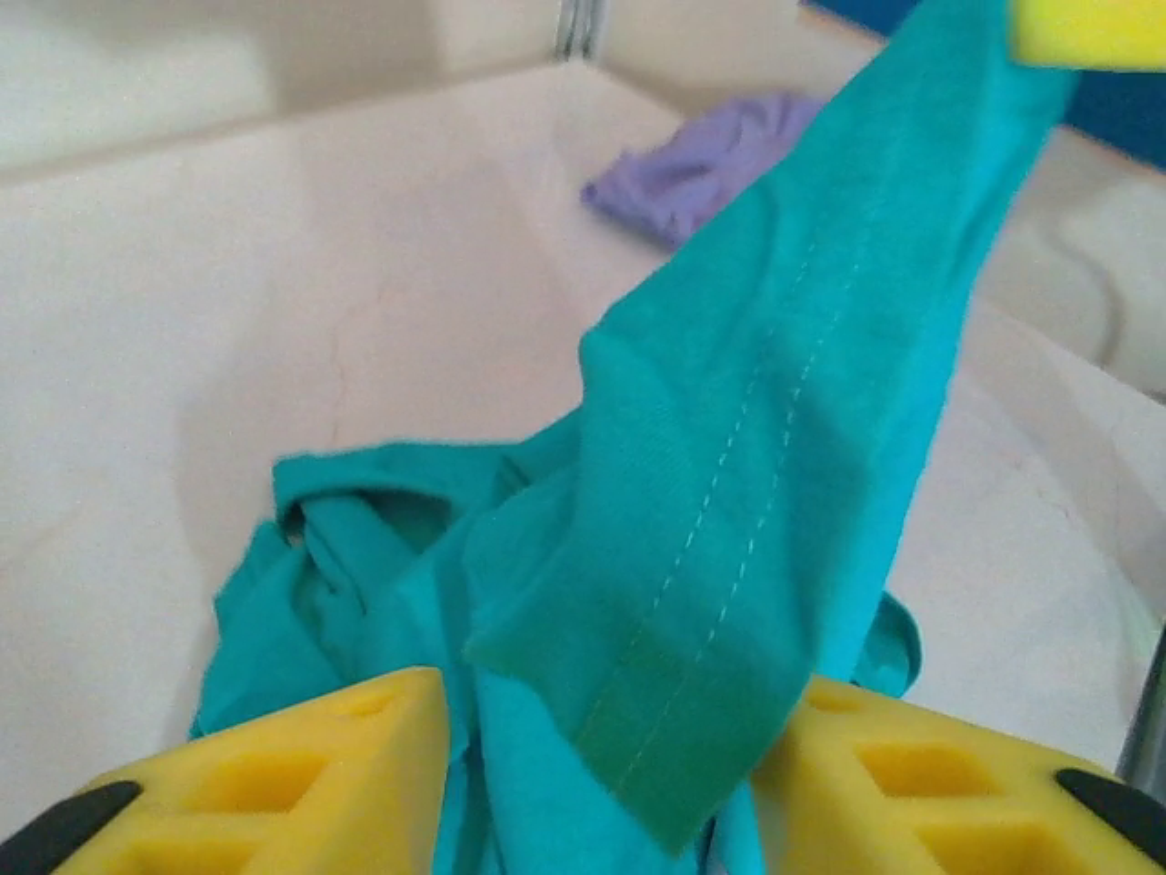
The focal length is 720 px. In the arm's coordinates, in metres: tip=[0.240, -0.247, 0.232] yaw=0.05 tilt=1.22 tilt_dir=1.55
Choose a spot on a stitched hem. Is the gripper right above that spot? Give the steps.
Stitched hem: pixel (766, 494)
Spot straight below the gripper: (596, 703)
Offset right in the image: about 0.012 m
Offset up in the image: about 0.009 m
Image right, in the arm's axes = (cos(yaw), sin(yaw)) = (cos(0.05), sin(0.05)) = (0.999, 0.050)
Image up, in the arm's axes = (-sin(yaw), cos(yaw)) = (-0.050, 0.999)
Move = offset right * image right + offset up * image up = 0.012 * (0.999, 0.050) + 0.009 * (-0.050, 0.999) = (0.012, 0.010) m
New position = tip + move = (0.240, -0.247) + (0.012, 0.010) = (0.252, -0.237) m
Length of the move = sqrt(0.012^2 + 0.010^2) = 0.016 m
Lined up (within 0.02 m)? 0.016 < 0.02, so yes
